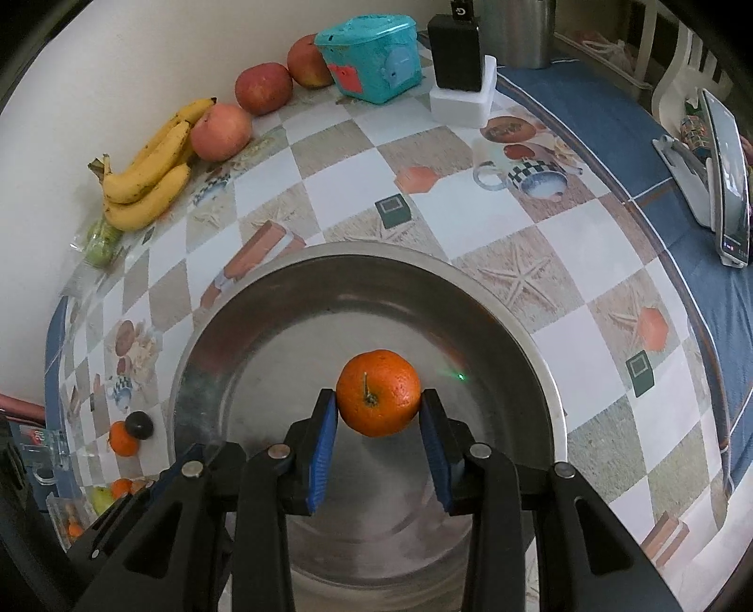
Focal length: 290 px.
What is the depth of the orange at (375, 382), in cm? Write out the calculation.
True size ≈ 3.5 cm
Endpoints: (369, 352), (387, 435)
Apparent size = √((387 − 369)² + (435 − 352)²) = 85 px
Distance from the camera = focal length × true size / apparent size = 290 × 3.5 / 85 = 11.9 cm
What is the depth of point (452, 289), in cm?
13.5
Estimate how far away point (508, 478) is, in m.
0.06
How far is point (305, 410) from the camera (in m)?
0.17
